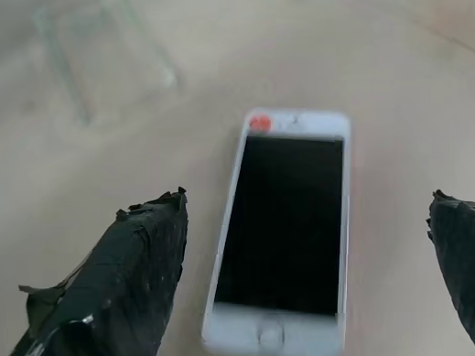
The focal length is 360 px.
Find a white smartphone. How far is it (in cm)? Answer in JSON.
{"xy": [275, 308], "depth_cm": 13.9}
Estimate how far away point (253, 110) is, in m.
0.195
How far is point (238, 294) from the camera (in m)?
0.143
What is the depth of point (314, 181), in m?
0.168
